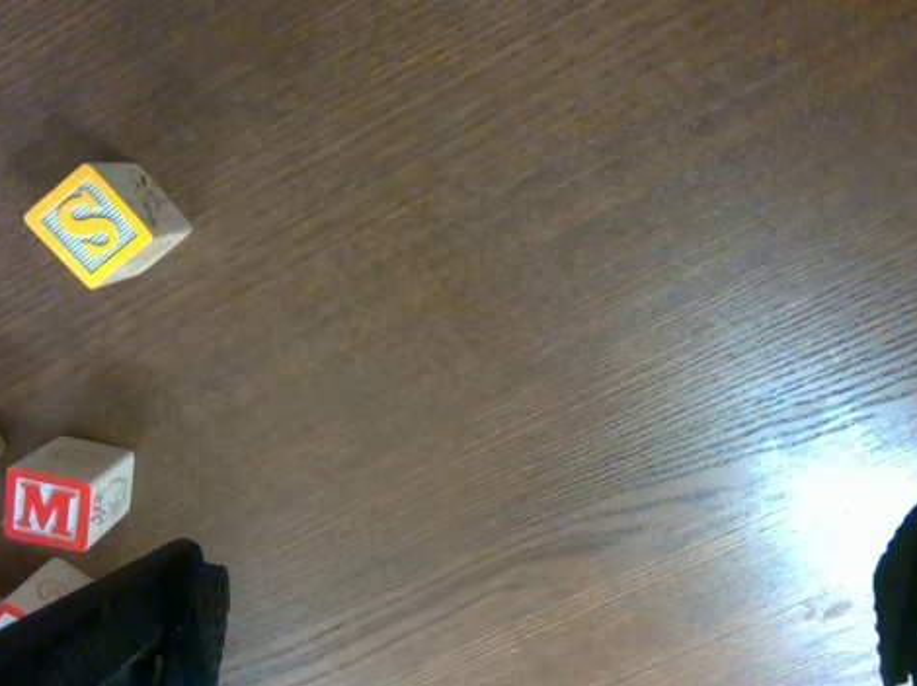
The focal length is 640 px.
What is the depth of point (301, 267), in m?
0.243
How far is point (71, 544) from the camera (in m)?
0.237
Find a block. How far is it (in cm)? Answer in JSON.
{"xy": [108, 223], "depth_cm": 20.6}
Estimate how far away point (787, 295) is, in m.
0.255
